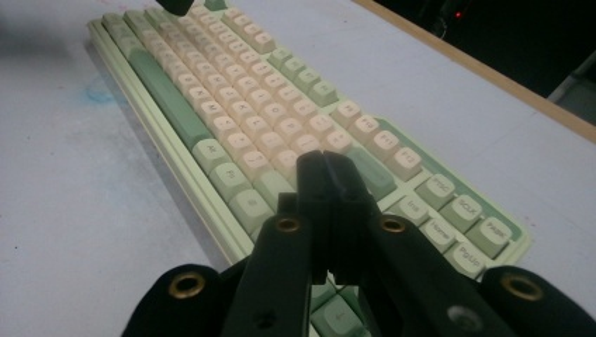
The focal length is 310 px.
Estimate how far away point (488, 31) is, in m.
1.59
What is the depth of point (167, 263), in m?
0.17
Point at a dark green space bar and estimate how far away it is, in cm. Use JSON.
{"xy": [189, 127], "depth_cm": 19.9}
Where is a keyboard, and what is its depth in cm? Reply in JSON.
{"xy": [239, 108], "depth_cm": 21.6}
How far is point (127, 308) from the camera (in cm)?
14.7
